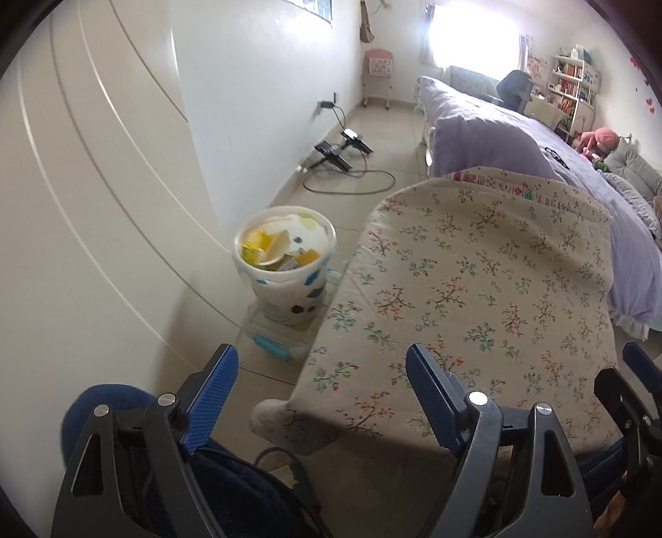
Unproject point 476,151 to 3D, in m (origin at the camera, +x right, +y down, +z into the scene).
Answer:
(0.296, -0.247, 0.384)

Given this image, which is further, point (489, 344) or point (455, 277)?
point (455, 277)

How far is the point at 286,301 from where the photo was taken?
0.47m

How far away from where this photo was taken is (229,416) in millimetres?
532

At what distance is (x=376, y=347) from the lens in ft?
1.00

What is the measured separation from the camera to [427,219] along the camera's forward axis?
1.531 feet

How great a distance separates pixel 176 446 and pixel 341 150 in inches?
62.81

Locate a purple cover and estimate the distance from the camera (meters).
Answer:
[517,137], 0.337 meters

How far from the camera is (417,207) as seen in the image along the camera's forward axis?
1.587ft

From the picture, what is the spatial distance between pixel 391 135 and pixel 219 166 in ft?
5.38

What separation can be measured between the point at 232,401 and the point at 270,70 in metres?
1.07

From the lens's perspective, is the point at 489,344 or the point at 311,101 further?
the point at 311,101

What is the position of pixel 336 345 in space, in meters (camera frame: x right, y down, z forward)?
(0.016, 0.083, 0.309)

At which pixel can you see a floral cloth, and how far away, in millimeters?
(476, 297), 351 millimeters

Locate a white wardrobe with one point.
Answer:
(82, 206)

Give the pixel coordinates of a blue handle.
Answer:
(272, 346)

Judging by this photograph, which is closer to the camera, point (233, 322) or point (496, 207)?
point (496, 207)

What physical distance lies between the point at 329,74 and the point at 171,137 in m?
1.50

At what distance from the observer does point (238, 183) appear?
717mm

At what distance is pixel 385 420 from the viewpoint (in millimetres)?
247

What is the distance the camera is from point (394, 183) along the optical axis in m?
1.21
